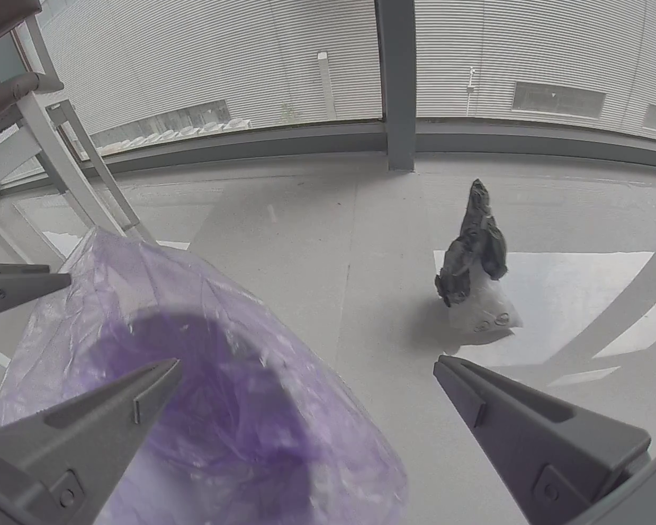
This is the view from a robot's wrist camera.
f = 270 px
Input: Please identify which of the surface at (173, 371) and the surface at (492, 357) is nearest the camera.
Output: The surface at (173, 371)
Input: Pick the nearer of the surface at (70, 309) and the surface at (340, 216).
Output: The surface at (70, 309)
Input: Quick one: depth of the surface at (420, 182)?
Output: 60.4 cm
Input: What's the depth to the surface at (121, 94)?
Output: 70.0 cm
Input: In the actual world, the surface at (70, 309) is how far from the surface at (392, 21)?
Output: 63.7 cm
